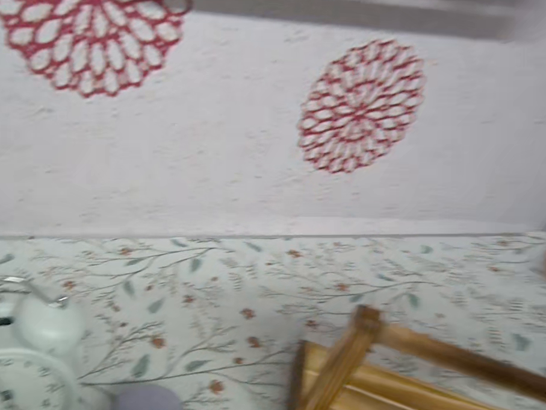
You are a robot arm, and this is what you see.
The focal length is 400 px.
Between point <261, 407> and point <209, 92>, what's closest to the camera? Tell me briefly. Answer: Between point <261, 407> and point <209, 92>, the one closer to the camera is point <261, 407>.
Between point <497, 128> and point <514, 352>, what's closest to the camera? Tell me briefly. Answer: Between point <497, 128> and point <514, 352>, the one closer to the camera is point <514, 352>.
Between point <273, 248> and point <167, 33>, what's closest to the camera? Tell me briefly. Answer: Between point <273, 248> and point <167, 33>, the one closer to the camera is point <167, 33>.
